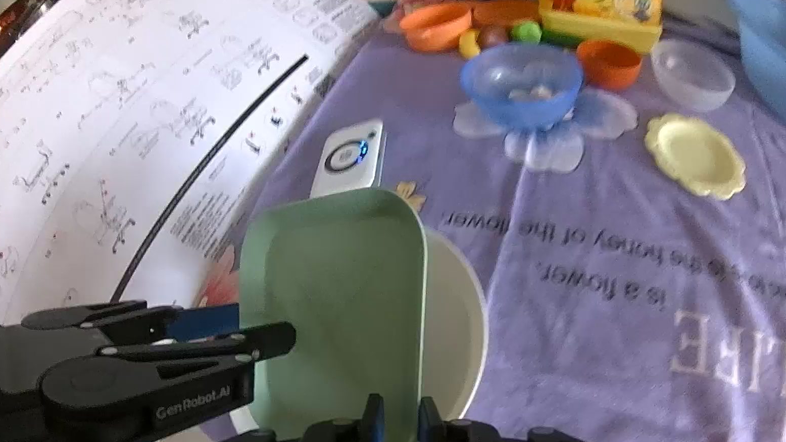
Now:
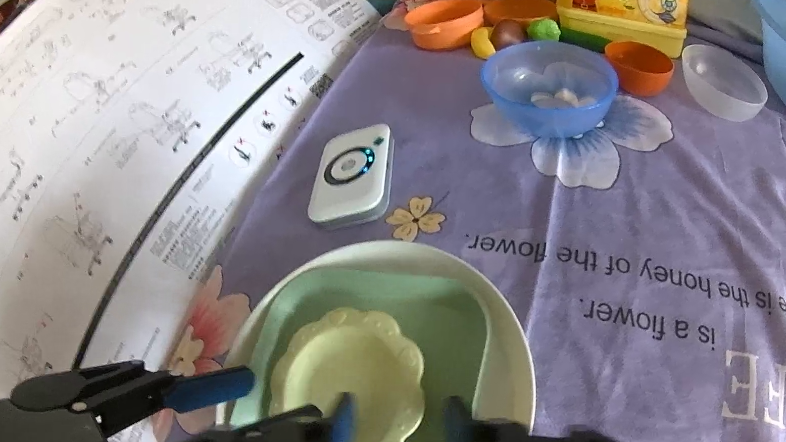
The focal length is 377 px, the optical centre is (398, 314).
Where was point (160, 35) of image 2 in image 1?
[177, 38]
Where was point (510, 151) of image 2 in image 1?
[486, 142]
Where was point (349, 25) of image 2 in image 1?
[351, 28]
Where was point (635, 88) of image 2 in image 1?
[606, 83]
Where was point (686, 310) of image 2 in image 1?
[637, 274]
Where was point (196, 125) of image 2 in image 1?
[211, 121]
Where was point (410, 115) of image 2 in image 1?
[402, 112]
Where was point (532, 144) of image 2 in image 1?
[505, 136]
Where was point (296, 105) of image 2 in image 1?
[302, 103]
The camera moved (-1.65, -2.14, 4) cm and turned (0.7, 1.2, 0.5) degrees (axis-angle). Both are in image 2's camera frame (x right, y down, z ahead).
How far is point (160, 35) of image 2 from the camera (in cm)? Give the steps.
Same point in image 1: (177, 38)
Lens distortion: too large to triangulate
Estimated depth ~ 28.6 cm
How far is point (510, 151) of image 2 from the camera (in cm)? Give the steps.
Same point in image 1: (486, 142)
Lens distortion: too large to triangulate
Estimated depth ~ 25.2 cm
